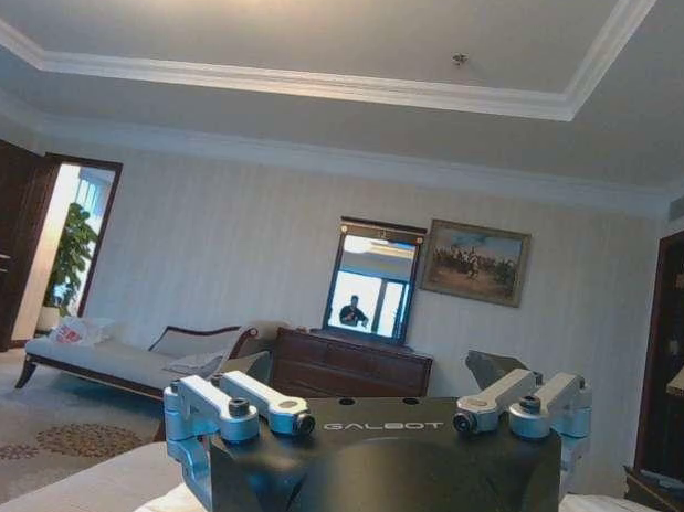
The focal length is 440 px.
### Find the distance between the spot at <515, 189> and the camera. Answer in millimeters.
about 3582 mm

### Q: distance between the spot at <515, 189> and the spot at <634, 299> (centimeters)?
about 123.8 cm

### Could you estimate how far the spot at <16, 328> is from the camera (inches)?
about 172.8 in

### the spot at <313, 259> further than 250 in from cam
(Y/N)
N

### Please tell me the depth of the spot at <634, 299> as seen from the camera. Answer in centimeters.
about 328.5 cm

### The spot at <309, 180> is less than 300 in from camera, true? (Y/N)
Y

